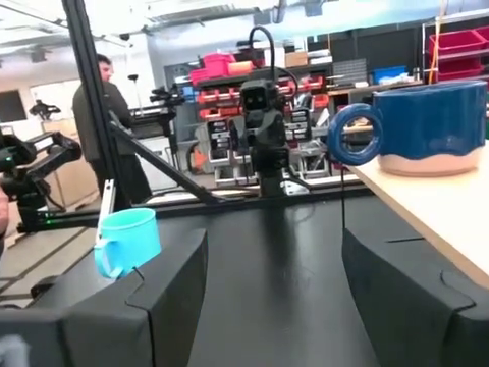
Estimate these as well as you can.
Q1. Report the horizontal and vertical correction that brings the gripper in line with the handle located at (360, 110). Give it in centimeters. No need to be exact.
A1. That's 11 cm right and 1 cm up.

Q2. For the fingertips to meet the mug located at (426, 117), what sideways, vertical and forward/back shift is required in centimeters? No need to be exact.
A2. Shift 16 cm right, 1 cm up and 22 cm forward.

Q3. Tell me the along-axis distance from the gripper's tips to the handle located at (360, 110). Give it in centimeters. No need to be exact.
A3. It's 25 cm.

